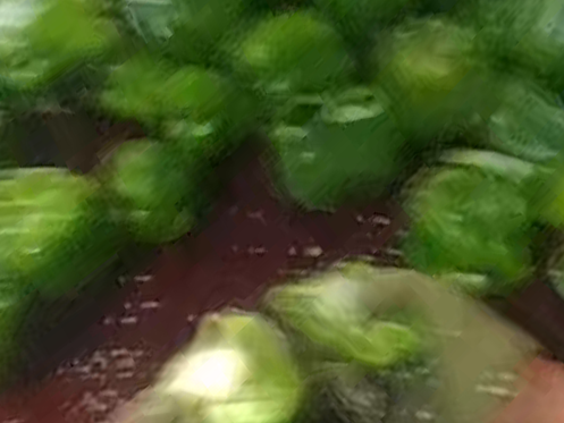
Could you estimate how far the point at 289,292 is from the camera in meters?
0.492

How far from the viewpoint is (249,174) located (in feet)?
1.969

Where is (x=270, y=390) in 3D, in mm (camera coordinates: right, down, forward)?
(-6, 93, 419)

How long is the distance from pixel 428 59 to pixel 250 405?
1.067ft

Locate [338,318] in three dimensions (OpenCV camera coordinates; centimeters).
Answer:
(3.4, 6.3, 48.3)

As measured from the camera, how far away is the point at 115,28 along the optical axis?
61.3cm

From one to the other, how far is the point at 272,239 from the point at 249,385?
18.5 cm

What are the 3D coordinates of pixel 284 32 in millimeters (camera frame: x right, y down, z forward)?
(2, -135, 612)

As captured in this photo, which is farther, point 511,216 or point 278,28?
point 278,28

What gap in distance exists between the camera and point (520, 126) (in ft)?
2.011

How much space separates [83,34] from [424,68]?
0.857ft

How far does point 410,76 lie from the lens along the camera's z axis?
610 mm

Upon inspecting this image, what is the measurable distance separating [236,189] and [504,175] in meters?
0.191

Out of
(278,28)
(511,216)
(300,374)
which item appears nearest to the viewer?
(300,374)

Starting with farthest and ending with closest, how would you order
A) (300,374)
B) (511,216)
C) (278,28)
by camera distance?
(278,28), (511,216), (300,374)

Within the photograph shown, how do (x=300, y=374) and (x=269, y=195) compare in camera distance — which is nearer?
(x=300, y=374)

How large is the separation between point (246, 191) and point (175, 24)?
14.1 centimetres

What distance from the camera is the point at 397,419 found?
48.9 cm

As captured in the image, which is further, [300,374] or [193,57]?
[193,57]

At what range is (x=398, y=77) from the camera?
61.8 centimetres

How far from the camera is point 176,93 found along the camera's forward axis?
1.991 feet

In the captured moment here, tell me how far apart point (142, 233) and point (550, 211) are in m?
0.307

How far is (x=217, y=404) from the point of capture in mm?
418
